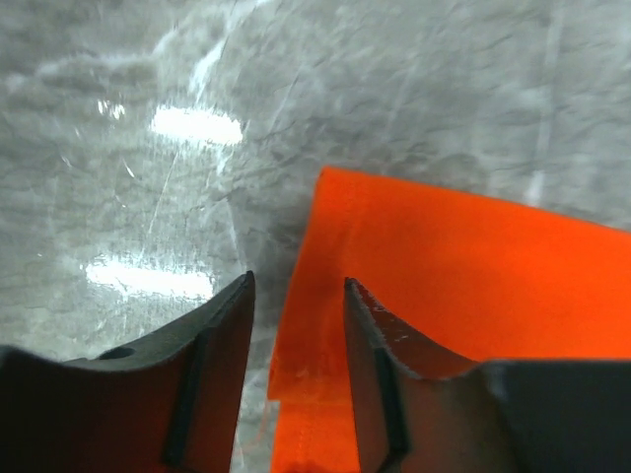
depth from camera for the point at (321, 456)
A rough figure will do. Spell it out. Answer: eighteen centimetres
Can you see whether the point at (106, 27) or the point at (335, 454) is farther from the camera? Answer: the point at (335, 454)
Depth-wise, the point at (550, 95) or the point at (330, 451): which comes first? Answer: the point at (550, 95)
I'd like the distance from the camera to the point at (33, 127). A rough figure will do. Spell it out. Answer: fourteen centimetres
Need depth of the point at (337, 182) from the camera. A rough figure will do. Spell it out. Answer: fifteen centimetres
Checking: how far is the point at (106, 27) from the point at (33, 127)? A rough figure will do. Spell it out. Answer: five centimetres
